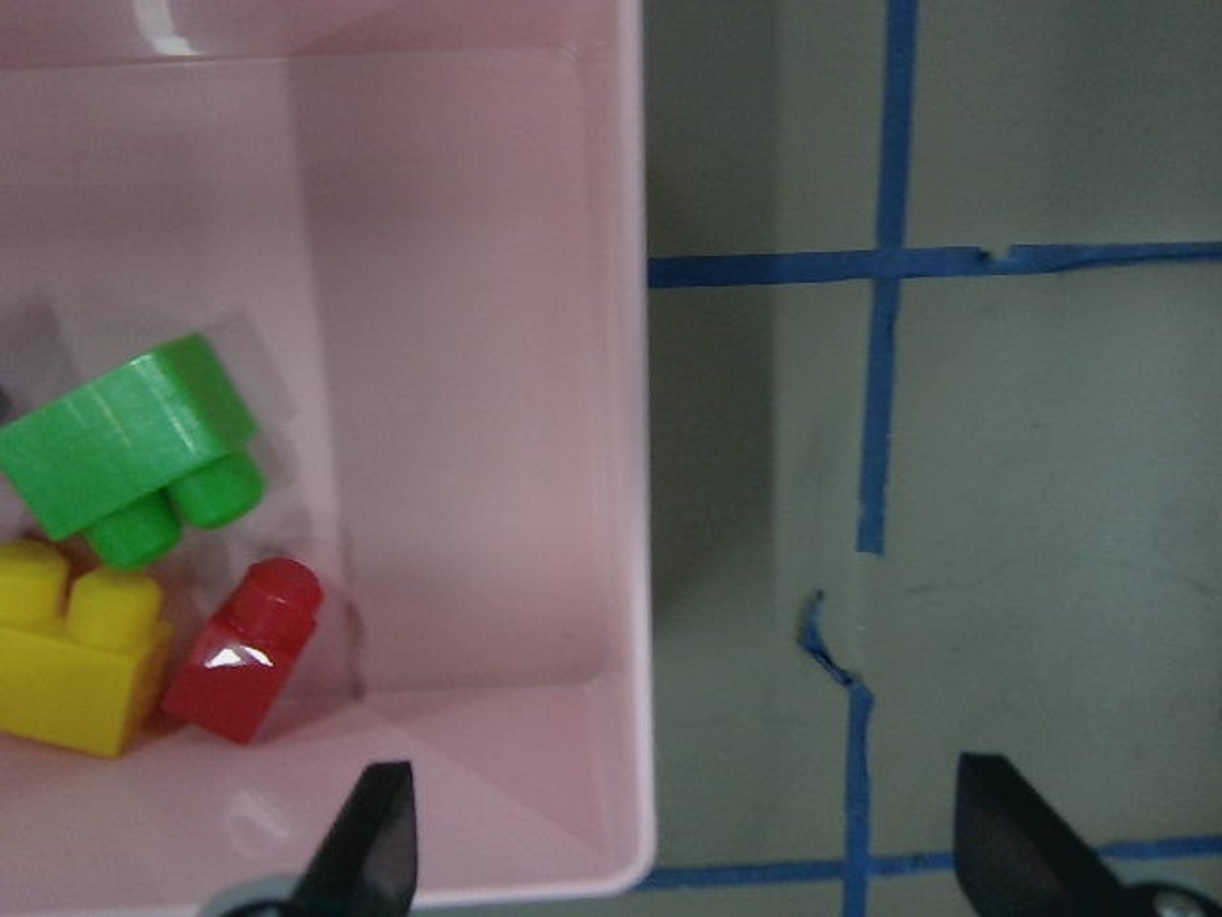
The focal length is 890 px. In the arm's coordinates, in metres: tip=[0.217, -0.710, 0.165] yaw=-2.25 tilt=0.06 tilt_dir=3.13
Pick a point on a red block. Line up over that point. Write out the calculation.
Red block: at (239, 663)
Spot straight below the gripper: (653, 653)
Error right in the image ≈ -0.132 m
Error up in the image ≈ -0.027 m
Image right, in the arm's axes = (cos(yaw), sin(yaw)) = (cos(-2.25), sin(-2.25)) = (-0.628, -0.778)
Image up, in the arm's axes = (-sin(yaw), cos(yaw)) = (0.778, -0.628)
Move = error right × image right + error up × image up = -0.132 × (-0.628, -0.778) + (-0.027) × (0.778, -0.628) = (0.062, 0.120) m
Goal = tip + move = (0.217, -0.710) + (0.062, 0.120) = (0.279, -0.590) m
Length of the move = √(0.062² + 0.120²) = 0.135 m
Lined up already (within 0.02 m)? 0.135 ≥ 0.02, so no
